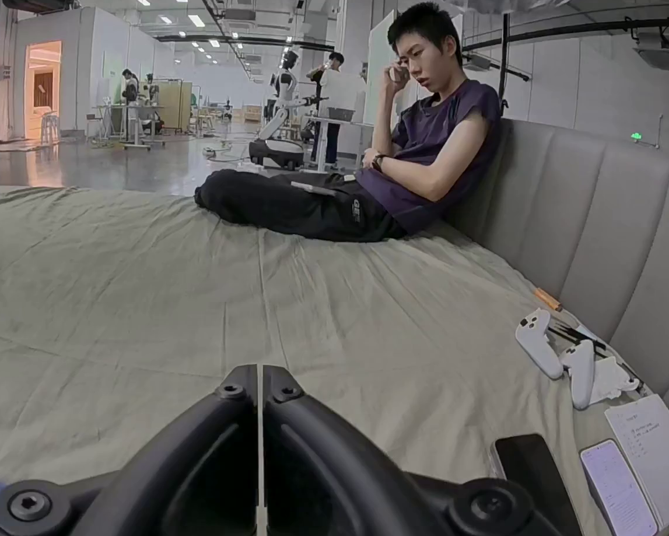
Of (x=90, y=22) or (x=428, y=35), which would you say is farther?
(x=90, y=22)

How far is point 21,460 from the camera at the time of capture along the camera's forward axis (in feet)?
0.550

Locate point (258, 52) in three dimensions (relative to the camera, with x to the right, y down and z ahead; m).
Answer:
(-1.423, -4.516, 5.823)

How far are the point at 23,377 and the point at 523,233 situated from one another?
959mm

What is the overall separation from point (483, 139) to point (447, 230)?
0.296 meters

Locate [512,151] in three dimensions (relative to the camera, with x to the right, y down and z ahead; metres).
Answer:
(0.474, -0.278, 0.758)

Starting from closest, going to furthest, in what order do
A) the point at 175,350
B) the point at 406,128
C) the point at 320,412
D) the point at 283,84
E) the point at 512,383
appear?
1. the point at 320,412
2. the point at 175,350
3. the point at 512,383
4. the point at 406,128
5. the point at 283,84

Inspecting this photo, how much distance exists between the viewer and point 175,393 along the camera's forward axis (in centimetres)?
30.8

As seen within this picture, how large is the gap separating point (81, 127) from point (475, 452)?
24.896 ft

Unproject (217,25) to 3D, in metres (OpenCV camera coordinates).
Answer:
(-2.272, -5.169, 5.450)

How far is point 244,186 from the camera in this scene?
0.750 m

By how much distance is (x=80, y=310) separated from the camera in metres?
0.369

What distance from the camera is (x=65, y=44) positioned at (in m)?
4.040

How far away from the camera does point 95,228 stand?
2.022 ft

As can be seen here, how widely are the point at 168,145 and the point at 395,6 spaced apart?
16.408 feet

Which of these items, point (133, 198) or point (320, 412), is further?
point (133, 198)

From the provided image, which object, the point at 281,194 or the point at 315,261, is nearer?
the point at 315,261

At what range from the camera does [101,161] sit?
3623 millimetres

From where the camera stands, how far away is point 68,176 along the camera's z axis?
9.417ft

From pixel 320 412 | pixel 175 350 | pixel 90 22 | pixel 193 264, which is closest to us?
pixel 320 412

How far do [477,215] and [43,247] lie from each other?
108.3 cm

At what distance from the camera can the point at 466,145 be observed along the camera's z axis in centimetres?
73.6

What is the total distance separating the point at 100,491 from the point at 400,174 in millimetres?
864
